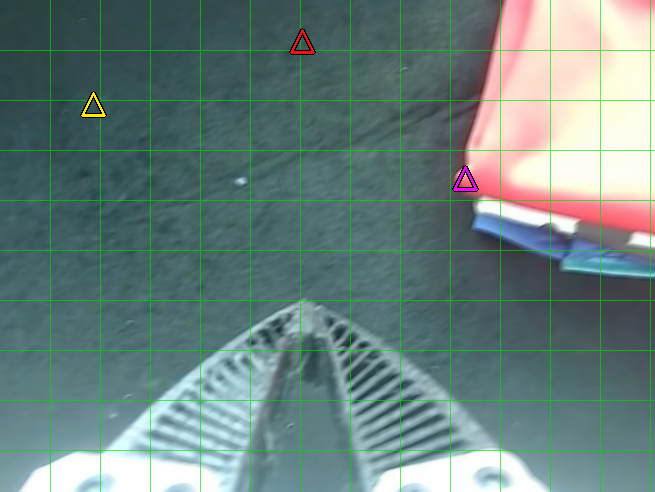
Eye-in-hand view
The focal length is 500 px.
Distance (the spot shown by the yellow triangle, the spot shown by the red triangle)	15 cm
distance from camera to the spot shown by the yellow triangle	34 cm
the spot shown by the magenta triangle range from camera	21 cm
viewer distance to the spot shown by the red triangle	31 cm
